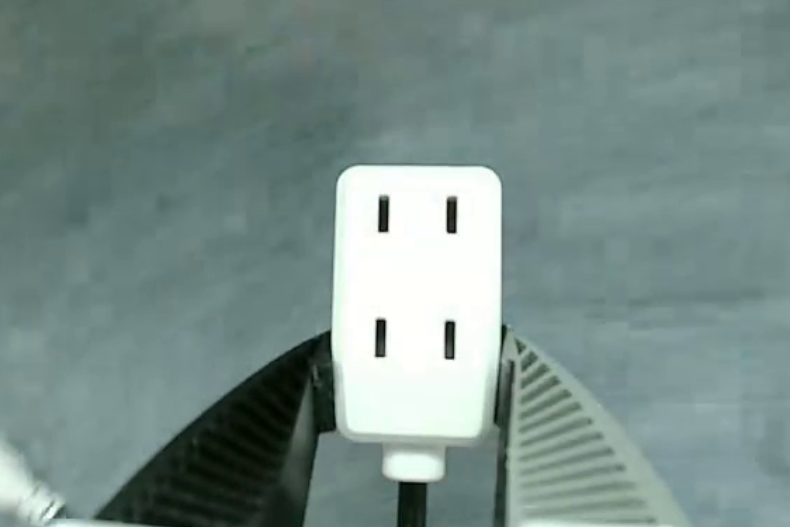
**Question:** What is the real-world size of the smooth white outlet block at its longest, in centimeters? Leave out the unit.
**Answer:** 5.2

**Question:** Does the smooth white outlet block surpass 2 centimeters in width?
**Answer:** Yes

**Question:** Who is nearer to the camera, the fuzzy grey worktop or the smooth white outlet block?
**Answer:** smooth white outlet block

